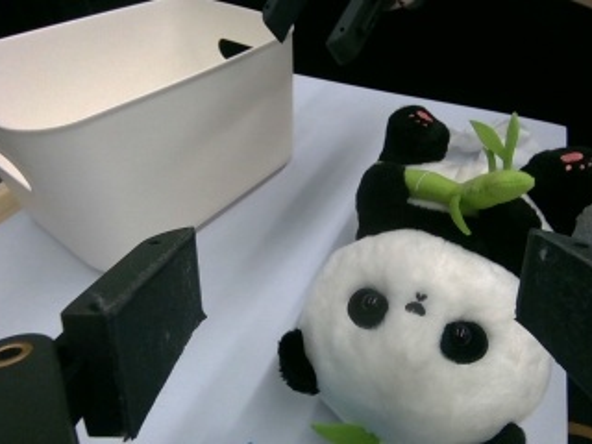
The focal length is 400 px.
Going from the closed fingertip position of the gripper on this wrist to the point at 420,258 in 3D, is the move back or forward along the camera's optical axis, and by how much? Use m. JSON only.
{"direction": "forward", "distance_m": 0.093}

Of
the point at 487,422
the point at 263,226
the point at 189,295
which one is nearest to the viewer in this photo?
the point at 189,295

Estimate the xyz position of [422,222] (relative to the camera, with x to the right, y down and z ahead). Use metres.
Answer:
(0.079, 0.001, 0.246)

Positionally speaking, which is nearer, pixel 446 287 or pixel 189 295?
pixel 189 295

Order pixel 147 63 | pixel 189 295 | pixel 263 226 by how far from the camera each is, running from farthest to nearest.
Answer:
pixel 147 63
pixel 263 226
pixel 189 295

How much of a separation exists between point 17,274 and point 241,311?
20.1 centimetres

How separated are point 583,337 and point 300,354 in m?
0.17

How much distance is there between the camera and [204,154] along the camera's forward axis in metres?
0.34

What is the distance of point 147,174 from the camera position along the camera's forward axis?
1.011 feet

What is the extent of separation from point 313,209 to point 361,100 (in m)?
0.24

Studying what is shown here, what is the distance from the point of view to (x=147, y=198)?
0.32m

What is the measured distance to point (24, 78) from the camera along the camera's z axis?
0.38 m

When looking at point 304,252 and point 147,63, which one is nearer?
point 304,252

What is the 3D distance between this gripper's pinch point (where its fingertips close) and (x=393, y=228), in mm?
149

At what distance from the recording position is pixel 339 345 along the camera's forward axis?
209mm

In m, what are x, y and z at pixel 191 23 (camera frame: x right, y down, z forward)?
(-0.118, -0.226, 0.464)

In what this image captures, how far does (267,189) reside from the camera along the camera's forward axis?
0.43m

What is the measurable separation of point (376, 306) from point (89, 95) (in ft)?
1.23

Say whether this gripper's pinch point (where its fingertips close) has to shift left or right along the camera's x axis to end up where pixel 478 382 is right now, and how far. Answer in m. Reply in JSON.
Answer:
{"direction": "right", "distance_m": 0.069}

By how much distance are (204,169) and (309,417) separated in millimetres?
214

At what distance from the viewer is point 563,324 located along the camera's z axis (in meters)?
0.08

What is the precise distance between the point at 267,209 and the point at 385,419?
252mm

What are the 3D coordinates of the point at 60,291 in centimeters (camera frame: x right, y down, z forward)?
(-19.5, 5.8, 34.5)

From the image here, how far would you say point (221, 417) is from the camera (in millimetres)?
265

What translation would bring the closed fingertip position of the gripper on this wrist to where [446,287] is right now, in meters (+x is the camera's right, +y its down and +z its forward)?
(0.057, 0.025, 0.081)

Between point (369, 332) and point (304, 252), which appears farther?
point (304, 252)

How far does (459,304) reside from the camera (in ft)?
0.63
